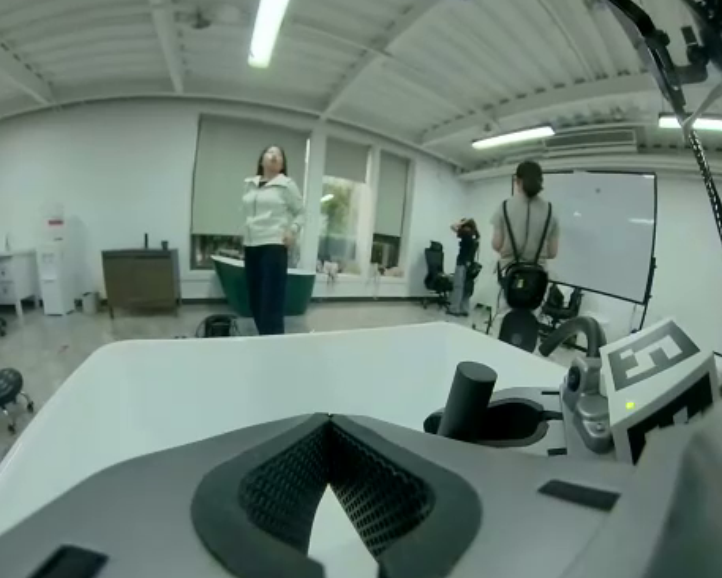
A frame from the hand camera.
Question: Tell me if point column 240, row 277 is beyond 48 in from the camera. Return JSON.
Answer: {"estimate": true}

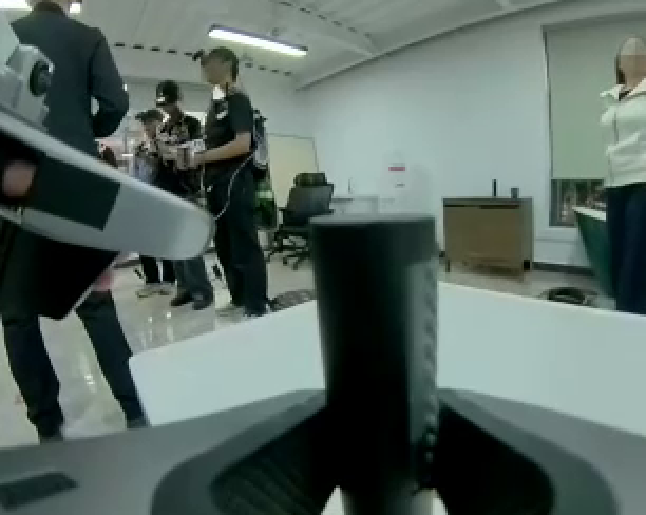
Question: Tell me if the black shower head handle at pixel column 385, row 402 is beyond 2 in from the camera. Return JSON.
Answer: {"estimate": true}

